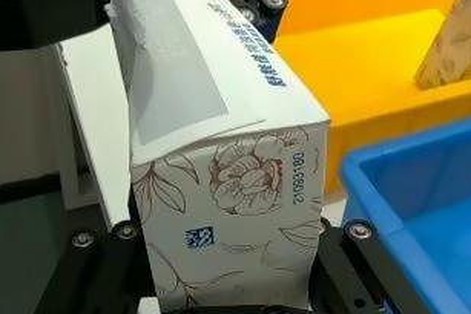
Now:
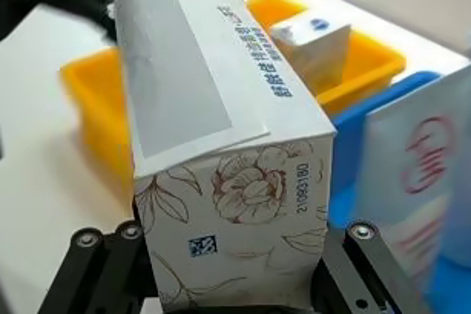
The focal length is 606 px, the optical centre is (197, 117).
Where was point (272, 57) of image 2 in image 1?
moved
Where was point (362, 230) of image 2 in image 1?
on the gripper
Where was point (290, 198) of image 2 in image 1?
moved
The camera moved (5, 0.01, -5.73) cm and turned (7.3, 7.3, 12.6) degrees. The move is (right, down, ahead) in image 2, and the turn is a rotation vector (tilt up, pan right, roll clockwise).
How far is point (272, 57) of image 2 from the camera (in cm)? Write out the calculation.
Same point in image 1: it moved, so can't triangulate
Depth ≈ 14.0 cm
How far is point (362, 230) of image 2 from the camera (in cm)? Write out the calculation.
Same point in image 1: it moves with the camera, so can't triangulate
Depth ≈ 14.9 cm
